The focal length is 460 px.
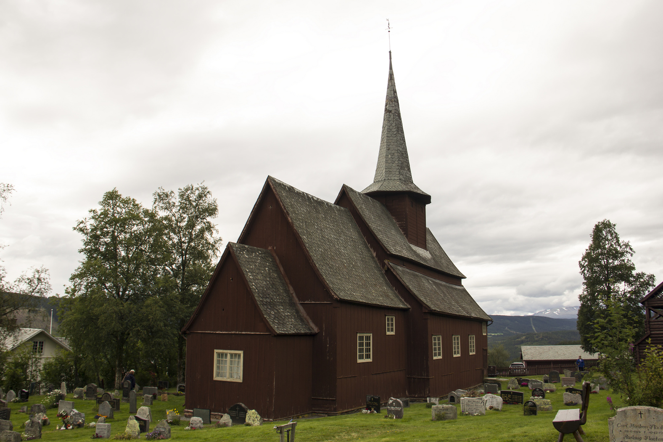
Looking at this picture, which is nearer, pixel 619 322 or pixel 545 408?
pixel 619 322

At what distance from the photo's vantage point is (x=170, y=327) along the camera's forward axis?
30.3 m

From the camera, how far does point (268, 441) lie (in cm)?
1144

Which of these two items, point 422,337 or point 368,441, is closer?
point 368,441

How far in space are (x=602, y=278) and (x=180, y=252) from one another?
33.8 metres

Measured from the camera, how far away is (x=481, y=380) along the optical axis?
30417 millimetres

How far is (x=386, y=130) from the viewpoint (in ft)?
100

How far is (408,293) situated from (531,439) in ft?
40.0

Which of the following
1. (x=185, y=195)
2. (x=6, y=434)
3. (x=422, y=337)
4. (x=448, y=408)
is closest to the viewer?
(x=6, y=434)

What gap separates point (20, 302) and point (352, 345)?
1844cm

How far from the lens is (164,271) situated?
33425 mm

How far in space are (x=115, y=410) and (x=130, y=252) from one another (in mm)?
13975

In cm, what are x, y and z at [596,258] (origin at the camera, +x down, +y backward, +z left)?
(311, -3809, -2198)

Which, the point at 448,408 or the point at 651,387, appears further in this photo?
the point at 448,408

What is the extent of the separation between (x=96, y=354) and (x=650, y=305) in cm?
3505

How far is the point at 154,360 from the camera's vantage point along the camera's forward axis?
33381mm

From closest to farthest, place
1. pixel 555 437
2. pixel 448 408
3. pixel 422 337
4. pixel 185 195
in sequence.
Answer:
pixel 555 437, pixel 448 408, pixel 422 337, pixel 185 195

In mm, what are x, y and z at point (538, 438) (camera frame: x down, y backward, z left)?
(4861, -10280, -4635)

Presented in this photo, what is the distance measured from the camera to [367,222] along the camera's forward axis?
23.8m

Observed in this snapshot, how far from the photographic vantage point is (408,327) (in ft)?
73.3

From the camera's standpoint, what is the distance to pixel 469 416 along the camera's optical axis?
16017mm

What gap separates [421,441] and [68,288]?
86.5 ft

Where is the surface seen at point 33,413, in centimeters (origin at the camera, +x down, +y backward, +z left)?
(785, -1886, 1216)
